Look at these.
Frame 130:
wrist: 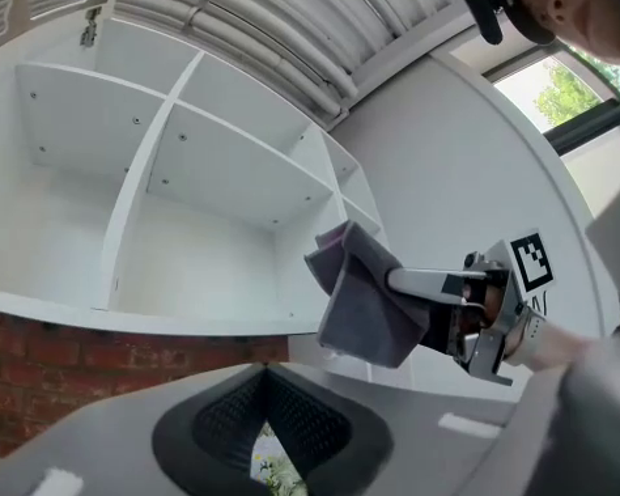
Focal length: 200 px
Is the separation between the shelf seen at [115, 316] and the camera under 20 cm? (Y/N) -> Y
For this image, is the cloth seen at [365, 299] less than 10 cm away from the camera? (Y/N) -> N
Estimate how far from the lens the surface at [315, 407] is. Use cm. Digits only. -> 6.5
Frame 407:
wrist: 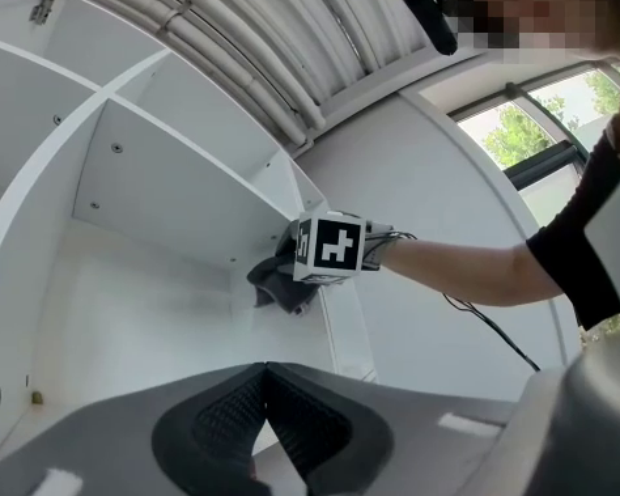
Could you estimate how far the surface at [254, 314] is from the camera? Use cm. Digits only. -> 41.6
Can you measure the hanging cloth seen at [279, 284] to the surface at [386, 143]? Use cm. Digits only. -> 128.5
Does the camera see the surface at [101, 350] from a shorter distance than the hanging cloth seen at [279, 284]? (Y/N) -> Y
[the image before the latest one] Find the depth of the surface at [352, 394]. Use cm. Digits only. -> 7.0
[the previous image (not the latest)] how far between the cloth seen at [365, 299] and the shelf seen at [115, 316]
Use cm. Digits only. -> 23.7
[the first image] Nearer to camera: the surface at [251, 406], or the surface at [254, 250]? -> surface at [251, 406]
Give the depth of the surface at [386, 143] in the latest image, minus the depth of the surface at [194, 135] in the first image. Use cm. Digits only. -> 95.6
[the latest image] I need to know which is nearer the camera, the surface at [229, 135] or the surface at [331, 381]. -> surface at [331, 381]
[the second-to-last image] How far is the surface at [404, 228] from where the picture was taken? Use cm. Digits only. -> 102.6
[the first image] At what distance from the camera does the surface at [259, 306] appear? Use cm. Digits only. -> 49.3
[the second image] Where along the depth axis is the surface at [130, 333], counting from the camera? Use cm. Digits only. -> 22.4
